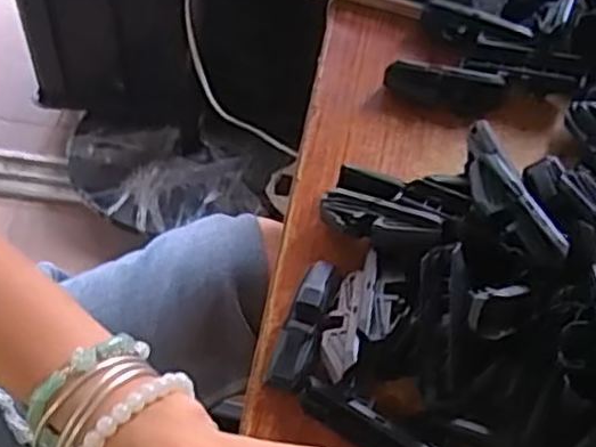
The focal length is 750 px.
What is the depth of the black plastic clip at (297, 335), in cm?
38.0
